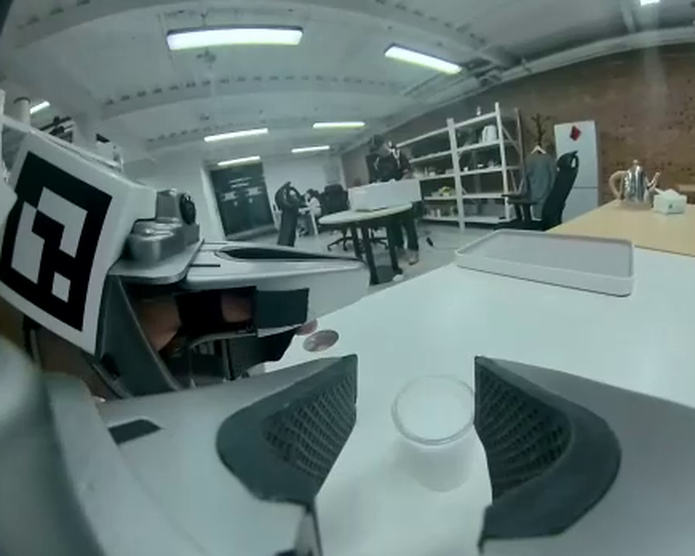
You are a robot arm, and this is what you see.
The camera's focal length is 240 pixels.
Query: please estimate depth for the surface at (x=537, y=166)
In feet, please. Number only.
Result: 7.5
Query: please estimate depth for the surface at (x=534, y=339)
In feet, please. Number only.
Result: 0.8
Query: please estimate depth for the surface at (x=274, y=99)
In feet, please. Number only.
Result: 12.1
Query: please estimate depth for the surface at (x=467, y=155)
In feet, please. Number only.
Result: 11.9
